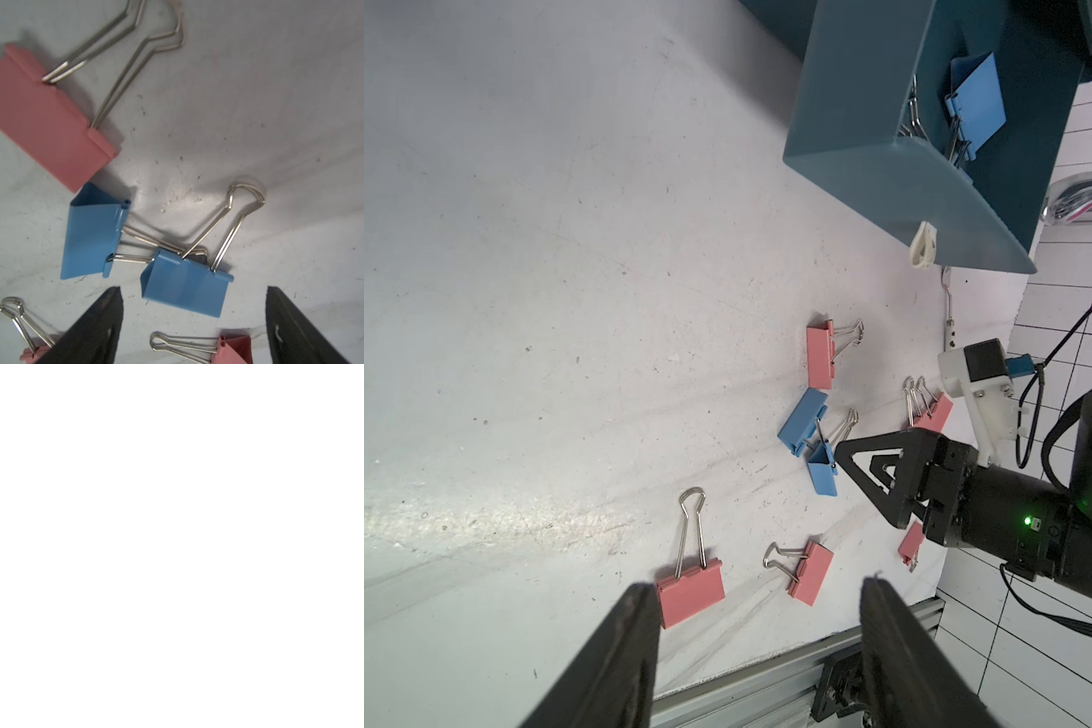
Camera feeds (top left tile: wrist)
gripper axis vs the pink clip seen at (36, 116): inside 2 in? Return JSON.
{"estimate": false}
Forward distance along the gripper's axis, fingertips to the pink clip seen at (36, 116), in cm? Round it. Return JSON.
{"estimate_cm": 2}
